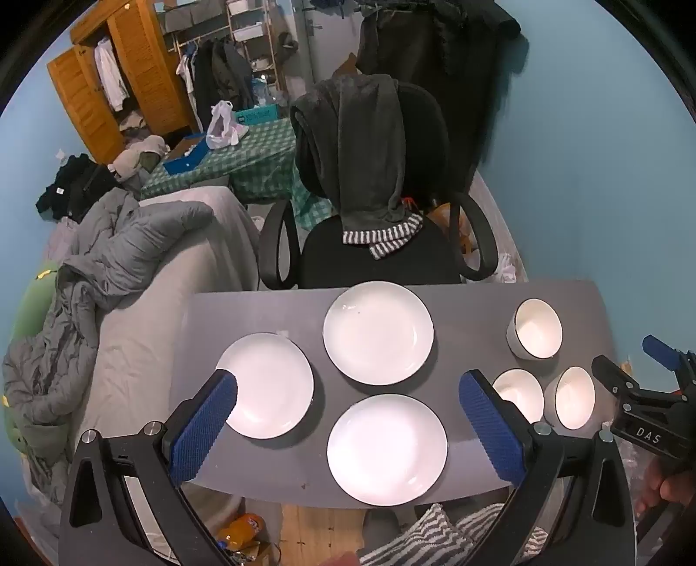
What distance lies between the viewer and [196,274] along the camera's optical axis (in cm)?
83.6

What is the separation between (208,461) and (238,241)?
0.96 m

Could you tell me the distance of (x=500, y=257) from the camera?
0.82 metres

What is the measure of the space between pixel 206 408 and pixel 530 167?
3.067 feet

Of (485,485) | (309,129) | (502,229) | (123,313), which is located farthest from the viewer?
(502,229)

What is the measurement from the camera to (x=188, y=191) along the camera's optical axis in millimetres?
995

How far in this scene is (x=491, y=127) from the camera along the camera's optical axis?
0.75 meters

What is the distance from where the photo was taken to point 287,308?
1.486 ft

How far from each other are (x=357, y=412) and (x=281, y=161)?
1.32 meters

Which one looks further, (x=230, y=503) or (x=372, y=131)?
(x=230, y=503)

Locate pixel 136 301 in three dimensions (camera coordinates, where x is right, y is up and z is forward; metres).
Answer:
(-0.774, -0.022, 0.754)

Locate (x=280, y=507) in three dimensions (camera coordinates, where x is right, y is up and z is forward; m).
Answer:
(-0.282, -0.918, 0.850)

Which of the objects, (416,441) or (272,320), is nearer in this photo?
(416,441)

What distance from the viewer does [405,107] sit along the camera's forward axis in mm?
564

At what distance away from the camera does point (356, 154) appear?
658 mm

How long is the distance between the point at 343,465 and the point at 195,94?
6.916ft

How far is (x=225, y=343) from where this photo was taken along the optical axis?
16.71 inches

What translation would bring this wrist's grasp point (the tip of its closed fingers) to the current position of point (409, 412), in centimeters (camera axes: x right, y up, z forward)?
(9.5, -13.9, 22.4)

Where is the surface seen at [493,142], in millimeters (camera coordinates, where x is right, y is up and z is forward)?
(569, 584, 773)

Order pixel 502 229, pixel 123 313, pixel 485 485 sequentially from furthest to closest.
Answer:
pixel 502 229 → pixel 123 313 → pixel 485 485

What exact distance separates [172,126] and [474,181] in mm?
2091

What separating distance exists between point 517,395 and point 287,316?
416 mm

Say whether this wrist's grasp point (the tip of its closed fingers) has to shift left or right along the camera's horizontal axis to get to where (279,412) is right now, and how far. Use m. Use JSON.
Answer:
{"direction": "left", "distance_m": 0.097}

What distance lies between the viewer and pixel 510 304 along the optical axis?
0.43m

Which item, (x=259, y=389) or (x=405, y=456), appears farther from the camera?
(x=259, y=389)

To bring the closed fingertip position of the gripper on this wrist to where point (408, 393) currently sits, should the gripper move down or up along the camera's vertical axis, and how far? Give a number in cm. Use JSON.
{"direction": "down", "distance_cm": 11.5}

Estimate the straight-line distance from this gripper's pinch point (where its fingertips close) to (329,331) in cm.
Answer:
27.4
